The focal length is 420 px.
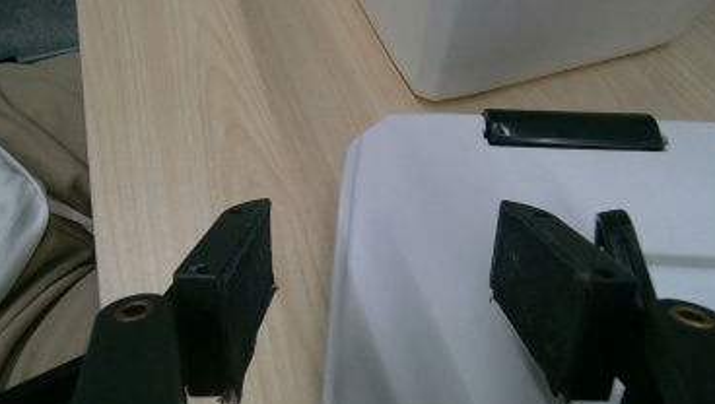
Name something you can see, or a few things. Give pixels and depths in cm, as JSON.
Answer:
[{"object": "white lid", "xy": [416, 335], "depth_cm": 13.3}, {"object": "empty white bin", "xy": [531, 24], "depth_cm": 18.0}, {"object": "black latch", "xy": [572, 129], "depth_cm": 17.0}]

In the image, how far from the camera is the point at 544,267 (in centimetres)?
8.1

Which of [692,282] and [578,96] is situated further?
[578,96]

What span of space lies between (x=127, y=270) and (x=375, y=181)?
0.353ft

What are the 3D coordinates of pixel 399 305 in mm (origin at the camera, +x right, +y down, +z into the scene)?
(13, 33, 137)

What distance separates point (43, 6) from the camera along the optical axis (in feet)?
3.850

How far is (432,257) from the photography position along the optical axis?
14.5 cm

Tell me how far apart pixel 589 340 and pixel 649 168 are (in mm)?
123

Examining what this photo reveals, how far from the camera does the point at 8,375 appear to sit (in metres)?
0.222

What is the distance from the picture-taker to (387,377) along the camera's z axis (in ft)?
0.417

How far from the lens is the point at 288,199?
187 mm

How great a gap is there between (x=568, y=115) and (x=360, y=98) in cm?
9.6

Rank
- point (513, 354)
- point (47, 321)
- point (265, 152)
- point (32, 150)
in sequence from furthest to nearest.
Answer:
point (32, 150) → point (47, 321) → point (265, 152) → point (513, 354)

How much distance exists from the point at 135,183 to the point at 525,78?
0.639ft

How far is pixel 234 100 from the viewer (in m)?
0.215

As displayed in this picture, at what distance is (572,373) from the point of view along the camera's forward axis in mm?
74

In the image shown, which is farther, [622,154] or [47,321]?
[47,321]

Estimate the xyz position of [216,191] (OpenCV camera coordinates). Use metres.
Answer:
(-0.064, -0.005, 0.188)
